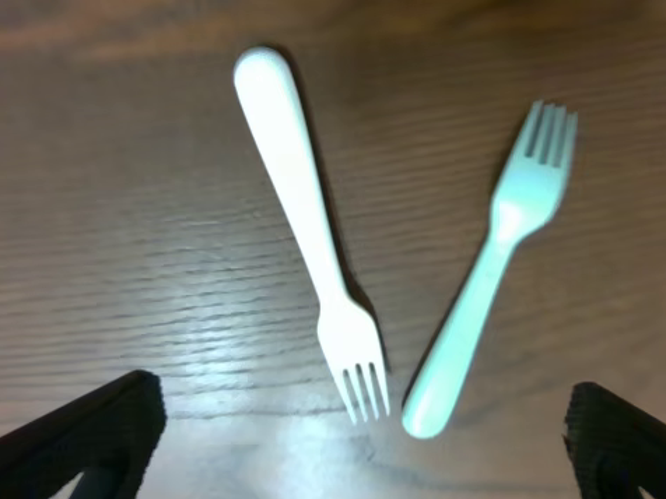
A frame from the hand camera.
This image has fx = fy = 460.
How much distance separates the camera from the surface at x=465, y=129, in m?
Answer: 0.182 metres
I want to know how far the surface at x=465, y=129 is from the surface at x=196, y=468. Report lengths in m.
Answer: 0.206 metres
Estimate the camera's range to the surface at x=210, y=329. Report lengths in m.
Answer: 0.209 metres
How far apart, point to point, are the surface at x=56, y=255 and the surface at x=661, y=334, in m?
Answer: 0.276 metres
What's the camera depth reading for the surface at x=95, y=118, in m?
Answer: 0.186 metres
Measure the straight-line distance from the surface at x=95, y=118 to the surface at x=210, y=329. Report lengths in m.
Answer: 0.100 metres
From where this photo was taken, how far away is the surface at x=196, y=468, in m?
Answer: 0.231 metres
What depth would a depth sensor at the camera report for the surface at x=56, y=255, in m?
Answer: 0.202 metres
